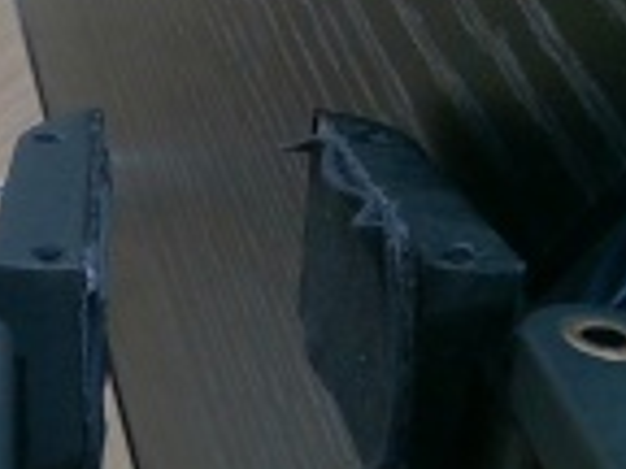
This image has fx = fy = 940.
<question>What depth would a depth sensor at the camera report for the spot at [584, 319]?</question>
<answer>Roughly 80 mm</answer>
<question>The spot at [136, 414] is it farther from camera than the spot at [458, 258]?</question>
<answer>Yes</answer>
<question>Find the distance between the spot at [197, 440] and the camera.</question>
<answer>Roughly 231 mm</answer>
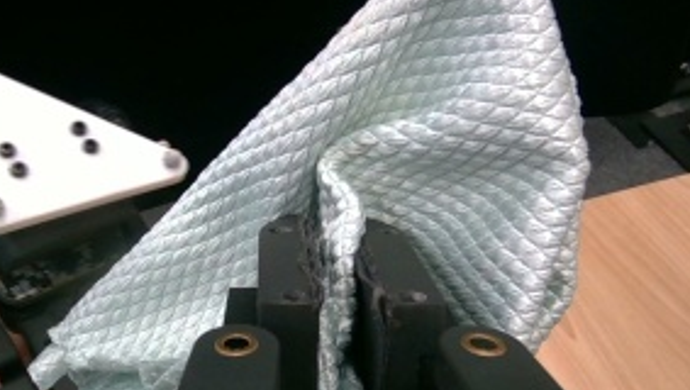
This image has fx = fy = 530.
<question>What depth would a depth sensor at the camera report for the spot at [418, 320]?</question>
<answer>Roughly 77 mm</answer>
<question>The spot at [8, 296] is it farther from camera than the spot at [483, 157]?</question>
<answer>Yes</answer>
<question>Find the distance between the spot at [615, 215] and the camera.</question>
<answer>Roughly 496 mm</answer>
